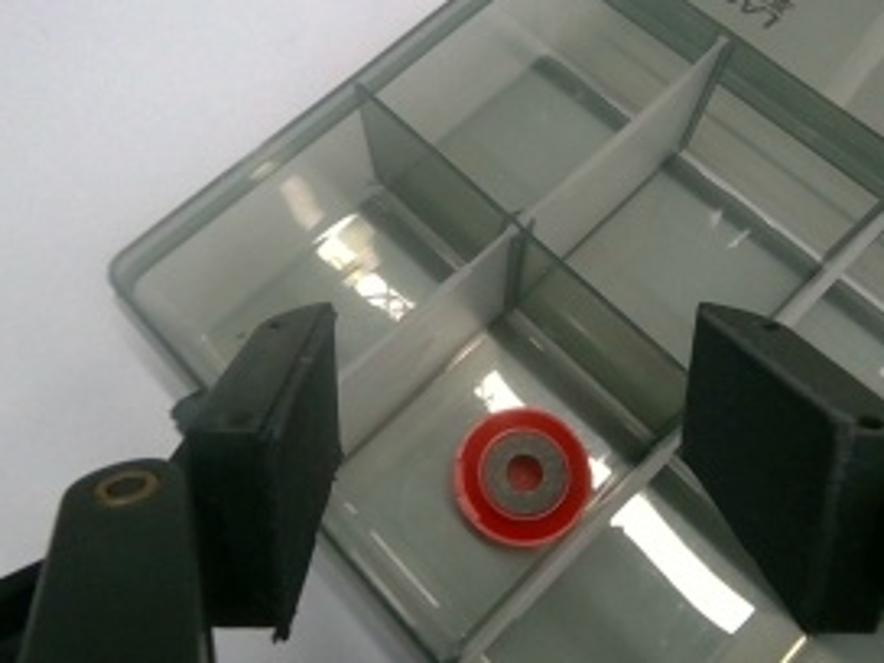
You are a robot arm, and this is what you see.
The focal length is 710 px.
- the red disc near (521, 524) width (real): 0.03m
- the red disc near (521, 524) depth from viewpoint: 0.15m
